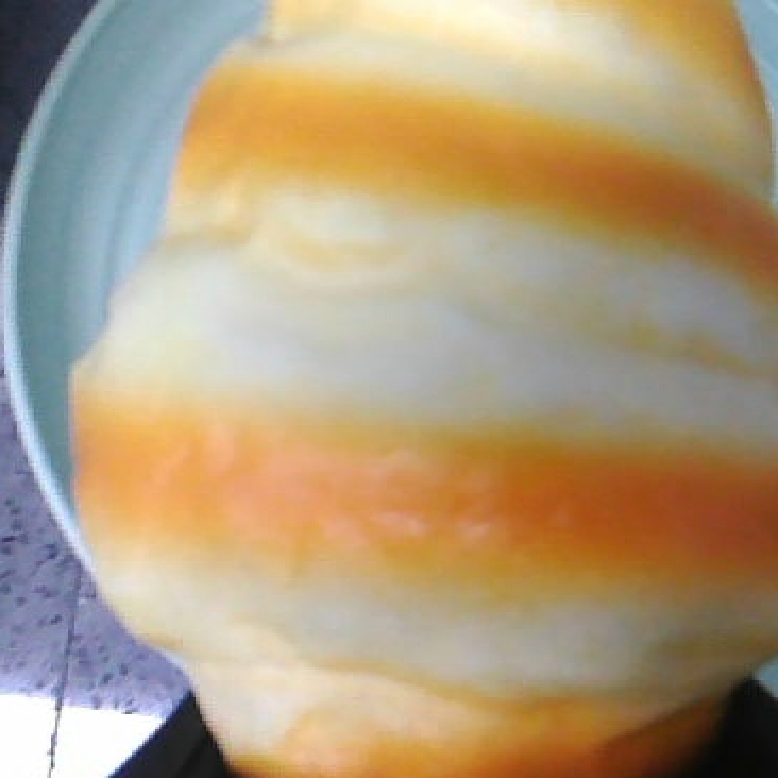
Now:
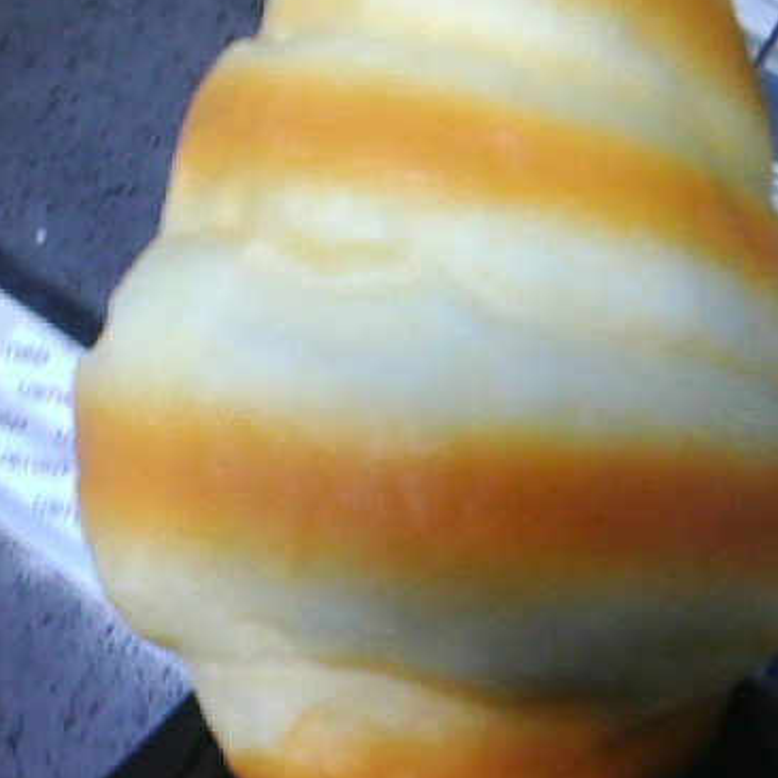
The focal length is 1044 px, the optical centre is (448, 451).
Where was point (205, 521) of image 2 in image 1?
moved
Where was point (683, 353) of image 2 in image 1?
moved
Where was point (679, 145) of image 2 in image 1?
moved
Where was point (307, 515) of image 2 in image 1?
moved
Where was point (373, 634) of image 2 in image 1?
moved
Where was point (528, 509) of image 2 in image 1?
moved
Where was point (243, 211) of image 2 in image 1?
moved
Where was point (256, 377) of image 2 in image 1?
moved
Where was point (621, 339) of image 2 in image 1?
moved
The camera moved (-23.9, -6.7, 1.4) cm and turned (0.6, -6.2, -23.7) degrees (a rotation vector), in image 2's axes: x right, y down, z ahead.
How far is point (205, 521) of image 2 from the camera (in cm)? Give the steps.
Same point in image 1: it moved, so can't triangulate
Depth by eye: about 8.2 cm
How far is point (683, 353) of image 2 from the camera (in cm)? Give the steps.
Same point in image 1: it moved, so can't triangulate
Depth by eye: about 8.2 cm
